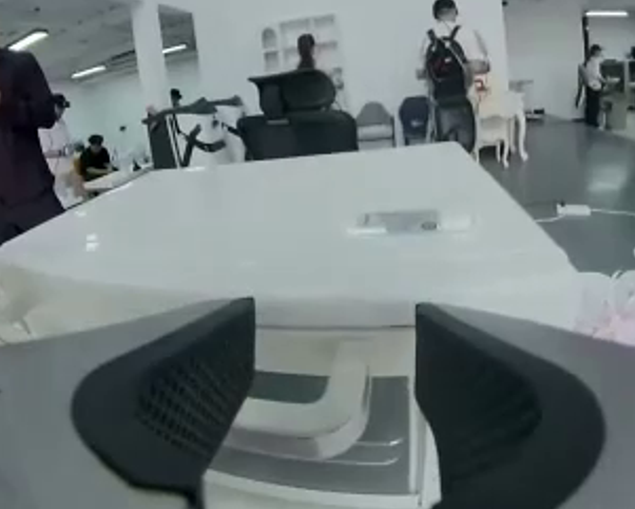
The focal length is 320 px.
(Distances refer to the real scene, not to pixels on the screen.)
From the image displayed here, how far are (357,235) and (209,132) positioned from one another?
3316 millimetres

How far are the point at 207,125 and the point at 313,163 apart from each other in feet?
10.26

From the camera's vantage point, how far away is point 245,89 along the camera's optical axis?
3.69 m

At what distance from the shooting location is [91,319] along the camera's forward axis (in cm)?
19.3

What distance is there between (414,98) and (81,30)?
5.13 metres

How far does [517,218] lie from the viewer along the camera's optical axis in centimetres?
16.8

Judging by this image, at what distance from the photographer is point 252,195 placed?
0.929 feet

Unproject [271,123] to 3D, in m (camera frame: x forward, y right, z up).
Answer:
(1.080, -0.176, 0.468)

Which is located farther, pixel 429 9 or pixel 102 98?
pixel 102 98

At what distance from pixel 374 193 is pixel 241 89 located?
417.1cm

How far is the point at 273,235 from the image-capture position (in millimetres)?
207

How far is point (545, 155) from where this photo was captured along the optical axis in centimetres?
331.7

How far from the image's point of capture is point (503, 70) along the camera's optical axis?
3.14m

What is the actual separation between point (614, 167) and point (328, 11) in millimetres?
3867

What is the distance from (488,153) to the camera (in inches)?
139.93

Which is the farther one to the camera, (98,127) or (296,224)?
(98,127)

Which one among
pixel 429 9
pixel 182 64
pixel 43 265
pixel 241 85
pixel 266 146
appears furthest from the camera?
pixel 182 64

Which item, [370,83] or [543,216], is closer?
[543,216]

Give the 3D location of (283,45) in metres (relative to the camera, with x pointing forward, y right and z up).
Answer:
(3.283, -0.449, 2.516)

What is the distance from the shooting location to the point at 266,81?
0.99 m

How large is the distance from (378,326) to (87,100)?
32.508 feet

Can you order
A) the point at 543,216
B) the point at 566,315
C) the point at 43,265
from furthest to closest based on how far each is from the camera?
the point at 543,216 > the point at 43,265 > the point at 566,315

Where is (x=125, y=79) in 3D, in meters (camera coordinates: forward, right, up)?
(6.387, -4.942, 4.016)
